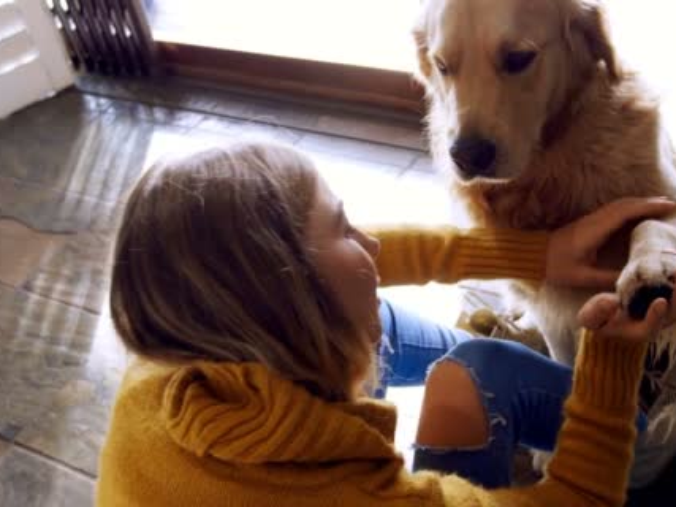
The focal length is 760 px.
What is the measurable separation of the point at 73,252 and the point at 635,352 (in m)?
1.63

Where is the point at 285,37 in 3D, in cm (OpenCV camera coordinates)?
(-18, -77, 273)

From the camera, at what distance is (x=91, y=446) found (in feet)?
5.19

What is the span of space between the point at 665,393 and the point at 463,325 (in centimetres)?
47

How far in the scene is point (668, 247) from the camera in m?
0.98

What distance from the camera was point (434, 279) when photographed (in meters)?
1.27

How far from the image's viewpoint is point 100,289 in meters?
1.98

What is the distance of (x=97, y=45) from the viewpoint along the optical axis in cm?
282

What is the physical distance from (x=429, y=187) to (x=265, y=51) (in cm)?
90

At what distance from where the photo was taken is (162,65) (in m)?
2.80

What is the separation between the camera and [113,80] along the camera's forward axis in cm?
286

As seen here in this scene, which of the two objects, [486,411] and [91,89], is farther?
[91,89]

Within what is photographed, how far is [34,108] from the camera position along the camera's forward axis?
9.12 feet

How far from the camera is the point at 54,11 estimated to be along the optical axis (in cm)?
279

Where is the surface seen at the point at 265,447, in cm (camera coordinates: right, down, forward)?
(-7, 19, 73)

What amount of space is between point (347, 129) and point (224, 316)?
1640 mm

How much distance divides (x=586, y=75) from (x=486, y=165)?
0.69 ft

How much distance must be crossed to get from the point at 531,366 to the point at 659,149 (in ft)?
1.34

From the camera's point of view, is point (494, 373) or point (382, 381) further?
point (382, 381)

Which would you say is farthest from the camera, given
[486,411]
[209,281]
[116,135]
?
[116,135]

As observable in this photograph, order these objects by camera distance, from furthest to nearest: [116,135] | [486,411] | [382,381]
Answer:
1. [116,135]
2. [382,381]
3. [486,411]

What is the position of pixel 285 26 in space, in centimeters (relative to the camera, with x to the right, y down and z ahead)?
(-19, -83, 281)

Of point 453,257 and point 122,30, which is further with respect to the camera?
point 122,30
